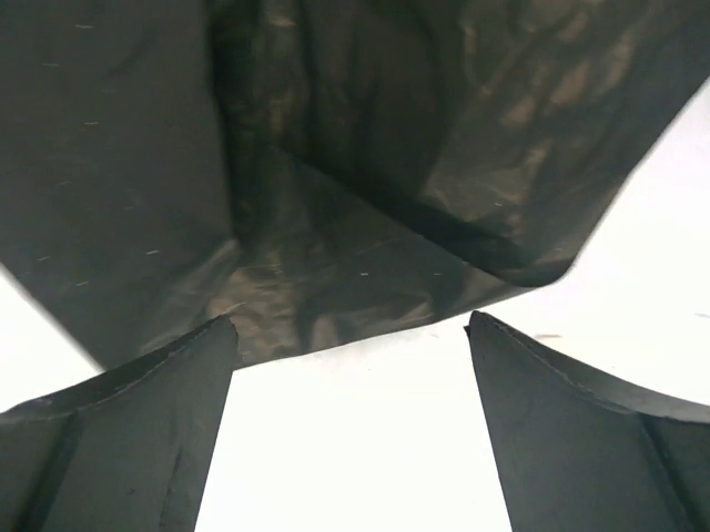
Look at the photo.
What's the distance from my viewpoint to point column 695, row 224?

Around 0.28 m.

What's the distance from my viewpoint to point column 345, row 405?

Around 0.28 m.

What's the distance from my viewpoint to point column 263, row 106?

Around 0.26 m.

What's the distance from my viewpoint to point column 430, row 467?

Around 0.29 m.

